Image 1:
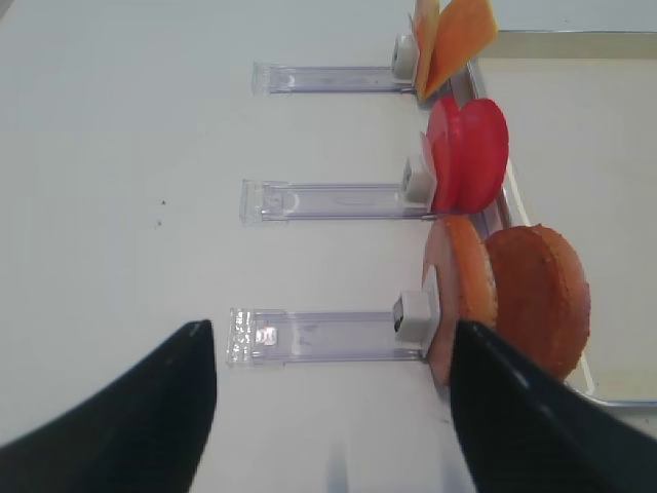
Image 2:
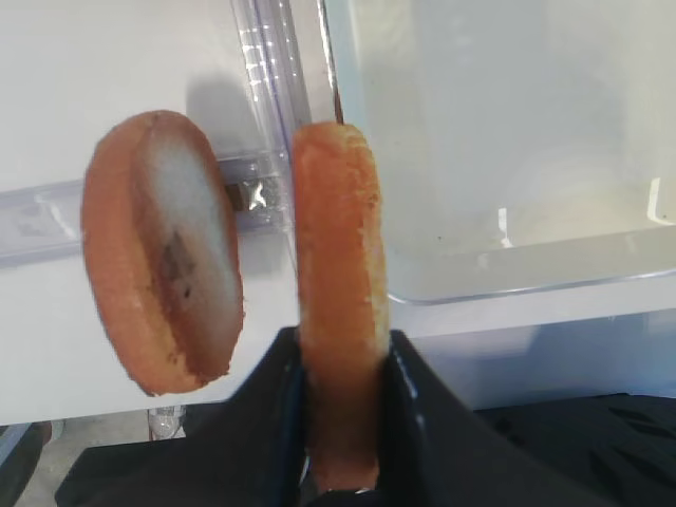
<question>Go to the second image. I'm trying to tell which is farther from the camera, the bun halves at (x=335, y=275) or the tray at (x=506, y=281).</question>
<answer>The tray is further away.</answer>
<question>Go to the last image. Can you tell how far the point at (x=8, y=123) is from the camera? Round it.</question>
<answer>Roughly 9 in from the viewpoint.</answer>
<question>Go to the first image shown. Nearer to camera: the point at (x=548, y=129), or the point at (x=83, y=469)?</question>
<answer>That's the point at (x=83, y=469).</answer>
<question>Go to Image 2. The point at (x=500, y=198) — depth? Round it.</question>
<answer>9 in.</answer>
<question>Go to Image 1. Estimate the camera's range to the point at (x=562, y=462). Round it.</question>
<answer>Looks like 3 in.</answer>
